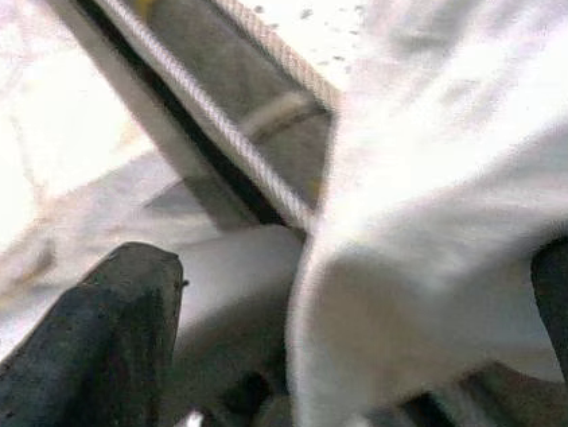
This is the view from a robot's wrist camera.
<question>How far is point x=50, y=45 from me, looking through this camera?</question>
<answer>~1.082 m</answer>
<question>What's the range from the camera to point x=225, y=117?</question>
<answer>~0.321 m</answer>
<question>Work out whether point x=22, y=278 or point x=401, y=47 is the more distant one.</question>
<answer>point x=22, y=278</answer>
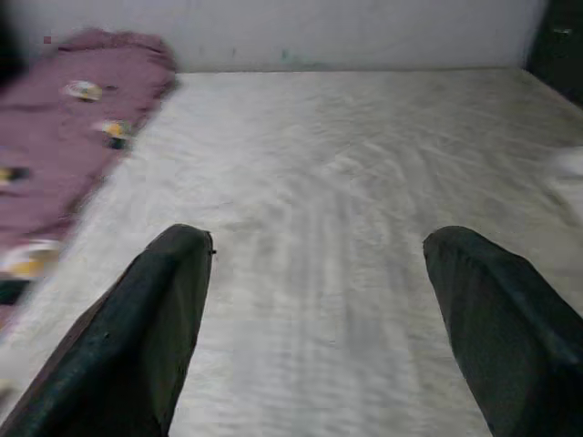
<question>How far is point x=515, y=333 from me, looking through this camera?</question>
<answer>~0.067 m</answer>
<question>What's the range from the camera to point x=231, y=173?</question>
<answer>~0.806 m</answer>
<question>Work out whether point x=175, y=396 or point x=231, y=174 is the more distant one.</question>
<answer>point x=231, y=174</answer>
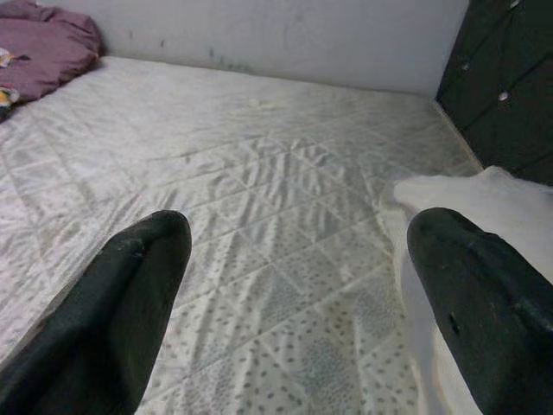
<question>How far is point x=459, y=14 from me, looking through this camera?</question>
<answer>~1.070 m</answer>
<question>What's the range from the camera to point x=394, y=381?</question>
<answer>~0.434 m</answer>
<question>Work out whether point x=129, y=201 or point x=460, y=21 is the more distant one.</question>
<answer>point x=460, y=21</answer>
